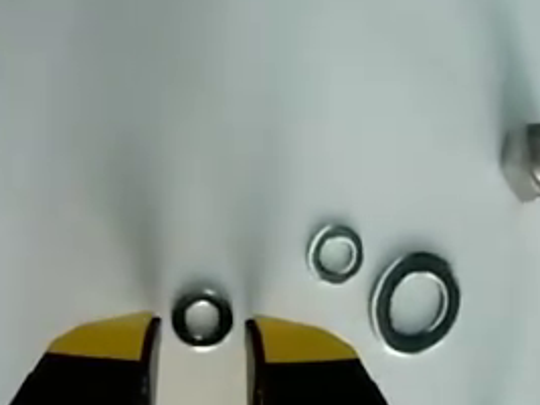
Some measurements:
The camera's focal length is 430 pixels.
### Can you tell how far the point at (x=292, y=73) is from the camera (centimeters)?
15

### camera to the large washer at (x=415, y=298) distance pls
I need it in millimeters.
142

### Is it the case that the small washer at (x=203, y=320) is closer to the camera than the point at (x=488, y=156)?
yes

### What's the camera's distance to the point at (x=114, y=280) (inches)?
5

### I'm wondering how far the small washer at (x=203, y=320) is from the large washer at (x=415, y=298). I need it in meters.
0.07

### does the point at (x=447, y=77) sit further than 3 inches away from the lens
yes

